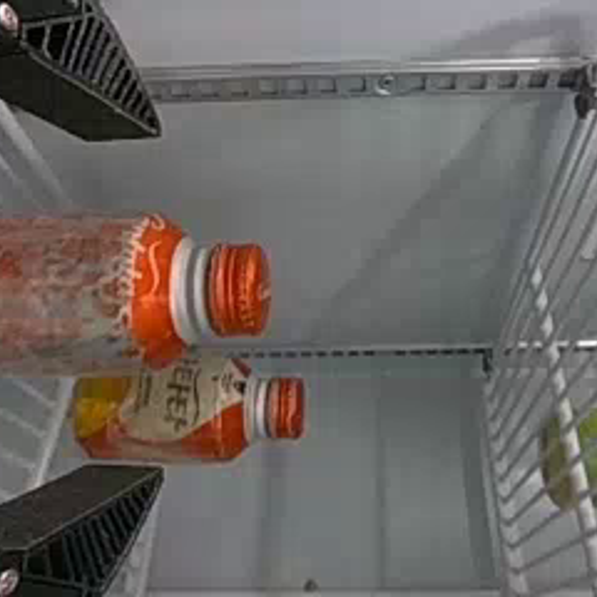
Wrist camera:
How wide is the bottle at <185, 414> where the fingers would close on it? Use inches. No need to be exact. about 2 inches
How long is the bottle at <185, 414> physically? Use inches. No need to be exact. about 5 inches
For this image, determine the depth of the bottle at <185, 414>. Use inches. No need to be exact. about 12 inches
